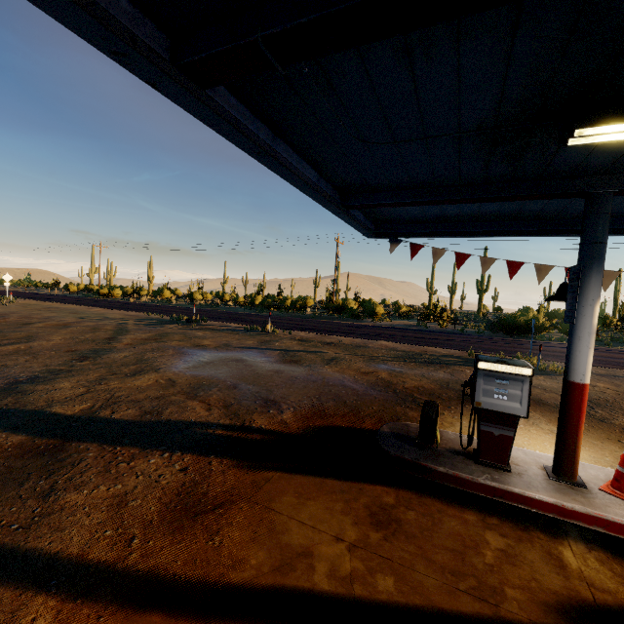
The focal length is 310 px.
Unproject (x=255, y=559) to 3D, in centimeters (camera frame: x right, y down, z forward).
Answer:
(-54, 238, 301)

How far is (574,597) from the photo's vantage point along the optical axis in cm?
277

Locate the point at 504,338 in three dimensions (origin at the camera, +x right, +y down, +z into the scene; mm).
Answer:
(12643, 1760, 20484)

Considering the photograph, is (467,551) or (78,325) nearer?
(467,551)

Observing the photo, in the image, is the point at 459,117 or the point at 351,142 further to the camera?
the point at 351,142

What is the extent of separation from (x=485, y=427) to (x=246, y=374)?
6.36 meters

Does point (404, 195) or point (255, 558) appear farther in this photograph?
point (404, 195)

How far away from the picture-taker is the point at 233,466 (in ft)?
14.6

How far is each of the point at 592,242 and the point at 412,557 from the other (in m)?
4.38

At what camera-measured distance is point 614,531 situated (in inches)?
141

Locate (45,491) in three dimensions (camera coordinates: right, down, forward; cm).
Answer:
(-310, 209, 363)

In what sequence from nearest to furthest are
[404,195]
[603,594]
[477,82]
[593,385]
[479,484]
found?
[477,82], [603,594], [479,484], [404,195], [593,385]

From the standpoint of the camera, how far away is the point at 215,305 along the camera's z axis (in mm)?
35531

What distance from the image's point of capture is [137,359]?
404 inches

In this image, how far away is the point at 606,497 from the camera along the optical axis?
3.96 meters

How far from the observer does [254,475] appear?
4258 millimetres

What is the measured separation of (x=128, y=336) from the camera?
1427 cm

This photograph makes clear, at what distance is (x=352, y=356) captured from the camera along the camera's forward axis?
12.4 metres

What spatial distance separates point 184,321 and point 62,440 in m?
16.7

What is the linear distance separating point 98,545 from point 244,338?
12.3 metres

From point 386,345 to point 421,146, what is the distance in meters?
12.1

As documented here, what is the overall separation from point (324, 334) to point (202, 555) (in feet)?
48.4

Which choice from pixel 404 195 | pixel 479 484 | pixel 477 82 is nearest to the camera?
pixel 477 82
